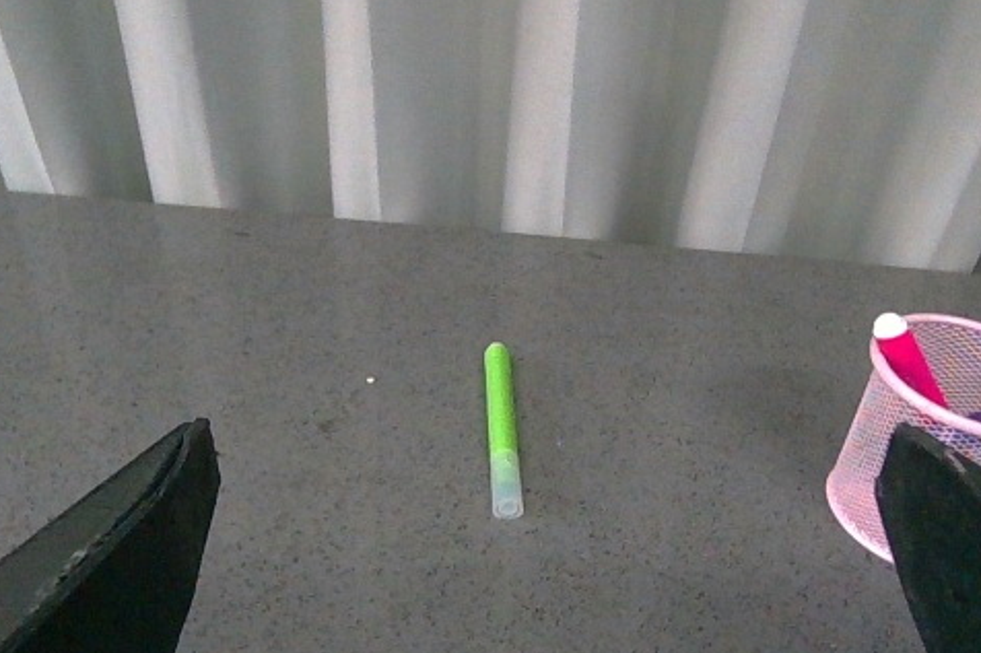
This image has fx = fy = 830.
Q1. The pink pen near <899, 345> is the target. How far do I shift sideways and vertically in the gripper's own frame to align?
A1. Right 20.1 cm; down 15.4 cm.

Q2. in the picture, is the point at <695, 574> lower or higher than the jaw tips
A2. Lower.

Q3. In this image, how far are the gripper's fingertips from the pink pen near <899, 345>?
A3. 35.6 cm.

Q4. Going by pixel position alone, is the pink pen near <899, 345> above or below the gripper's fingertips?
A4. Above.

